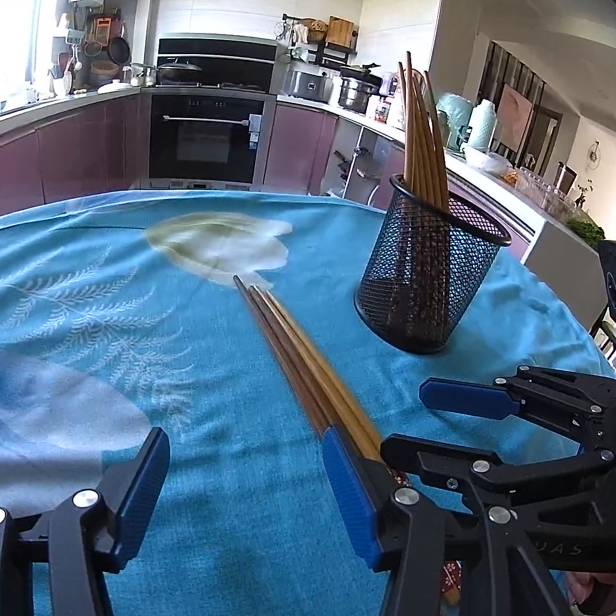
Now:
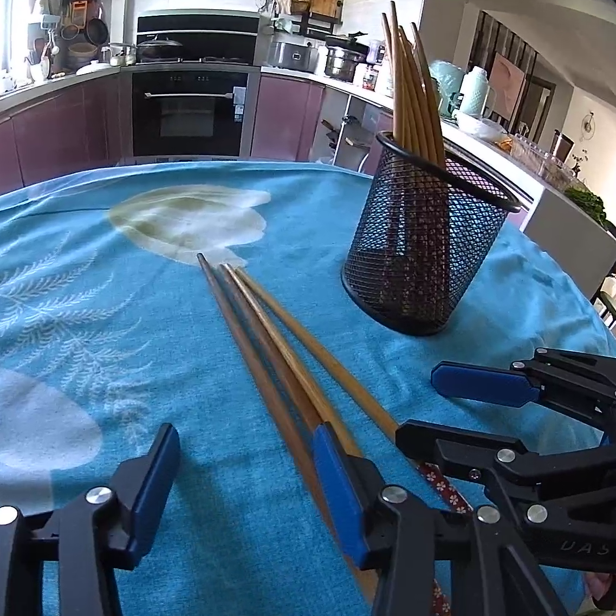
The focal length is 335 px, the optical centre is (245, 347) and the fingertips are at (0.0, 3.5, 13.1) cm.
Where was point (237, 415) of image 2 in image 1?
[267, 412]
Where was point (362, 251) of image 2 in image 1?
[373, 279]
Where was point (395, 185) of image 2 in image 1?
[403, 222]
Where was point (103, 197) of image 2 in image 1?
[139, 217]
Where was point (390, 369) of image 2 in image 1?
[396, 380]
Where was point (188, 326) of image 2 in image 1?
[224, 337]
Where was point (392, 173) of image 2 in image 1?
[401, 212]
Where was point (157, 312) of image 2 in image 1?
[197, 323]
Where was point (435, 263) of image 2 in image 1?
[436, 290]
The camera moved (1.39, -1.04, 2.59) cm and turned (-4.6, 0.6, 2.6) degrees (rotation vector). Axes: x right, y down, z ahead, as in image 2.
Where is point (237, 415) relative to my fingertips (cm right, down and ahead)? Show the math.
Match in image 1: (267, 412)
Lens distortion: small
Without the rotation = (267, 412) rotated by (4.6, -0.6, -2.6) degrees = (266, 383)
Disparity in y = 383 - 415 = -32 px
Pixels from centre = 383 - 347 = 36 px
Depth = (focal length × move down - pixels from centre × move ahead) / disparity = (335 × (-1.04) - 36 × 2.59) / (-32) = (-348.4 - 93.24) / (-32) = -441.64 / (-32) = 13.8 cm
Right of the camera = (x - centre x) × depth / focal length = (237 - 245) × 13.8 / 335 = -0.3 cm
Down from the camera = (y - centre y) × depth / focal length = (415 - 347) × 13.8 / 335 = 2.8 cm
Offset = (right, down, depth) - fingertips = (-0.3, 2.8, 13.8) - (0.0, 3.5, 13.1) = (-0.3, -0.7, 0.7) cm
Between the fingers? maybe
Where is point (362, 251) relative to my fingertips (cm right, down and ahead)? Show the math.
Match in image 1: (373, 279)
Lens distortion: small
Without the rotation = (373, 279) rotated by (4.6, -0.6, -2.6) degrees = (368, 245)
Disparity in x = 368 - 362 = 6 px, too small to triangulate
Depth by eye ≈ 18.2 cm
Right of the camera ≈ 6.9 cm
Down from the camera ≈ -5.6 cm
Offset = (right, down, depth) - fingertips = (6.9, -5.6, 18.2) - (0.0, 3.5, 13.1) = (6.9, -9.1, 5.1) cm
Between the fingers? no
